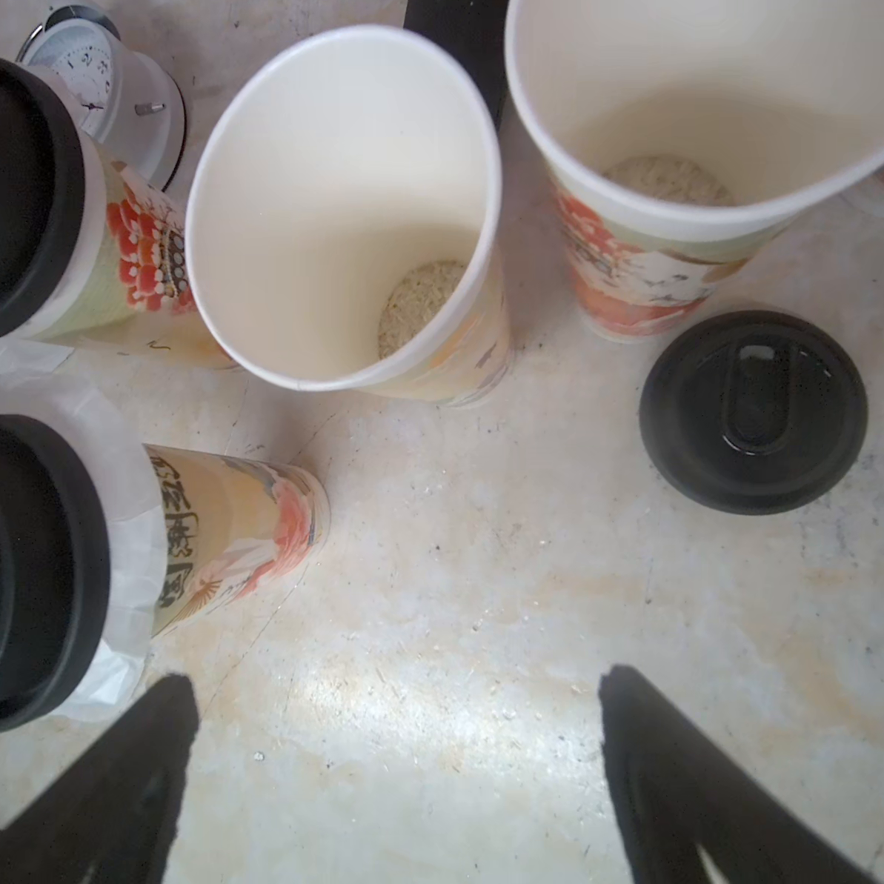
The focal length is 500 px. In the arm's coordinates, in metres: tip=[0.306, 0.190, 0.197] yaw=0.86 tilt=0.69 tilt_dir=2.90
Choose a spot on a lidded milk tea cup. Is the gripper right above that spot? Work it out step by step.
Lidded milk tea cup: pixel (230, 525)
Going straight down, the gripper lands at: (513, 581)
Offset right in the picture ≈ -0.103 m
Offset up in the picture ≈ 0.029 m
Picture right, in the arm's axes = (cos(yaw), sin(yaw)) = (cos(0.86), sin(0.86)) = (0.652, 0.758)
Picture up, in the arm's axes = (-sin(yaw), cos(yaw)) = (-0.758, 0.652)
Move = offset right · picture right + offset up · picture up = -0.103 · (0.652, 0.758) + 0.029 · (-0.758, 0.652) = (-0.089, -0.059) m
Goal = tip + move = (0.306, 0.190) + (-0.089, -0.059) = (0.217, 0.131) m
Distance to move = √((-0.089)² + (-0.059)²) = 0.107 m
Lined up (within 0.02 m)? 0.107 ≥ 0.02, so no
